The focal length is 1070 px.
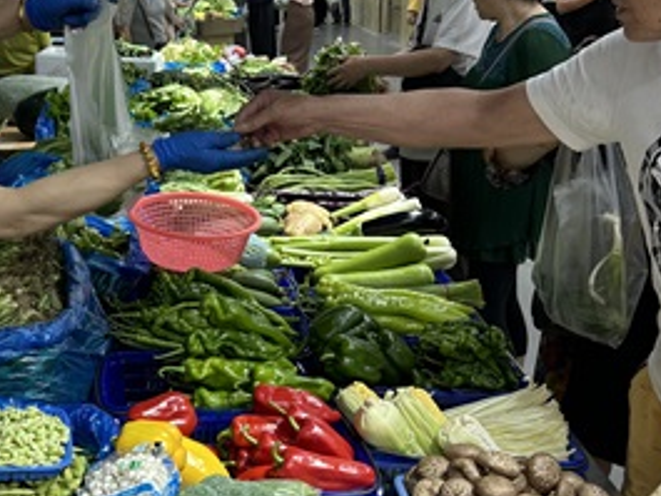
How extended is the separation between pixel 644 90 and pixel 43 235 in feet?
5.59

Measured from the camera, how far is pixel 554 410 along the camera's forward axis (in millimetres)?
2987

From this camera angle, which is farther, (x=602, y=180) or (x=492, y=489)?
(x=602, y=180)

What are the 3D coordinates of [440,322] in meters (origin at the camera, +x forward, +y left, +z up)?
(3.77, -0.37, -0.26)

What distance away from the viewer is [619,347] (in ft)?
12.1

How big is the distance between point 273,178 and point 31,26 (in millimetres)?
2393

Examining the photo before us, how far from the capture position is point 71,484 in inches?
88.9

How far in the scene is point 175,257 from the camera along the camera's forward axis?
3071 millimetres

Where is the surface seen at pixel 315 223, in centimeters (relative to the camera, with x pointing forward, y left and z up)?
(496, 8, 11)

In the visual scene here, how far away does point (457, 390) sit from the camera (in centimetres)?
324

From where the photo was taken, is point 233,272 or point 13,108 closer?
point 233,272

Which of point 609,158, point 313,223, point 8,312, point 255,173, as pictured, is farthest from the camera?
point 255,173

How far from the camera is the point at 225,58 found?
36.1ft

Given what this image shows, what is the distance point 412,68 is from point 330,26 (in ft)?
74.0

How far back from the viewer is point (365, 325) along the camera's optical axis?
3.45 meters

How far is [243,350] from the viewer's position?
3260mm

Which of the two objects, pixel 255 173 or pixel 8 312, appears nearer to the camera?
pixel 8 312

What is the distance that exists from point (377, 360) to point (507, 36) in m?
2.02

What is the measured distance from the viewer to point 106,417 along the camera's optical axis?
2.55m

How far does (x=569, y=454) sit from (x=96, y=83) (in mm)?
1881

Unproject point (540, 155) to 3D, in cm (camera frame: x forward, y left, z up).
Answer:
(418, -78, 34)

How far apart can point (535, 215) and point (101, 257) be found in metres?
2.18

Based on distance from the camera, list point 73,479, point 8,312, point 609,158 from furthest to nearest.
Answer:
point 609,158
point 8,312
point 73,479
